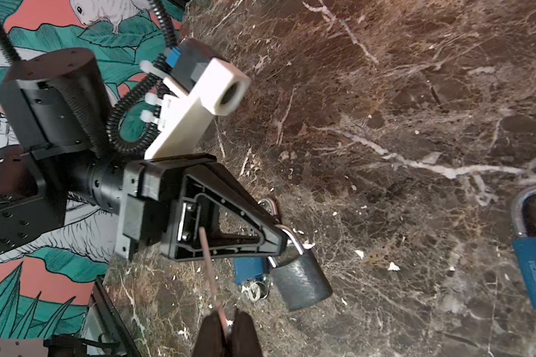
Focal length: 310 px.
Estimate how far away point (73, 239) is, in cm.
75.4
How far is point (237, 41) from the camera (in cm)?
53.9
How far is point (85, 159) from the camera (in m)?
0.258
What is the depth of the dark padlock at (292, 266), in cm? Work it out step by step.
Physical size ≈ 3.2 cm
Edges: (271, 278), (314, 255)
Size in pixels = sqrt((314 - 271)^2 + (278 - 255)^2) = 49 px
Depth = focal length * physical size / size in pixels = 310 * 3.2 / 49 = 20.2 cm
